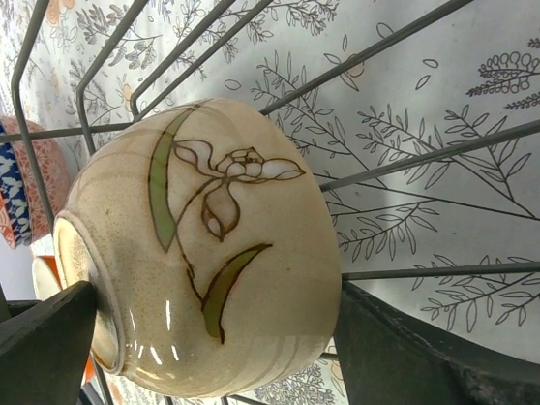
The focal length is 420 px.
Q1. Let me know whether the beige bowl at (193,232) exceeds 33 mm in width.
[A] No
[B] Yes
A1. [B] Yes

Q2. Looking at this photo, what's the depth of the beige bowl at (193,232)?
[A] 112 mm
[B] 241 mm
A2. [A] 112 mm

